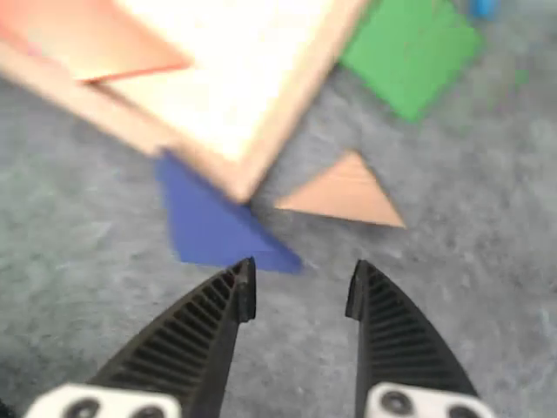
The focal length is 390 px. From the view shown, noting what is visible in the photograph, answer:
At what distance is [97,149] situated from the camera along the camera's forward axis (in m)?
0.145

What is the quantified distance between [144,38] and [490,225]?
5.74 inches

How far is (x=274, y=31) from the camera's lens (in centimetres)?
13.1

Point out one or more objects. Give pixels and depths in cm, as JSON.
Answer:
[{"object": "green square", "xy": [409, 48], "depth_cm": 12.9}, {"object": "tan triangle", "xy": [344, 195], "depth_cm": 14.3}, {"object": "dark blue triangle", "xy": [209, 231], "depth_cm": 14.2}]

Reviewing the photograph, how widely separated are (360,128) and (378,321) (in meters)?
0.075

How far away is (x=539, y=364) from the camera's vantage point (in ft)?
0.589

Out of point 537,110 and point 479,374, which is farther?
point 479,374

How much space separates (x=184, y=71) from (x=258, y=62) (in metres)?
0.025

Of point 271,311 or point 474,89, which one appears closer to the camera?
point 474,89

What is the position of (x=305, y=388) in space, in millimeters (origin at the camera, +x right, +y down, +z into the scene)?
(14, 83, 180)

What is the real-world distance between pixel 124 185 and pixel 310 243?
75 mm

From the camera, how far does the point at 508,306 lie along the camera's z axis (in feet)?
0.558

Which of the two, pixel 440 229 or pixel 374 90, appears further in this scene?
pixel 440 229

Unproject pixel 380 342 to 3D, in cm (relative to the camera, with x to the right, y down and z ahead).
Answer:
(2.4, 3.1, 9.0)

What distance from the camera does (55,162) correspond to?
0.146 meters

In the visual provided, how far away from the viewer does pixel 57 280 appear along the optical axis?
0.161m

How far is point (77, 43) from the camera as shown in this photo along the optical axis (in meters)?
0.128

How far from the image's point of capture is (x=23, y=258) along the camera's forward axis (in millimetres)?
158
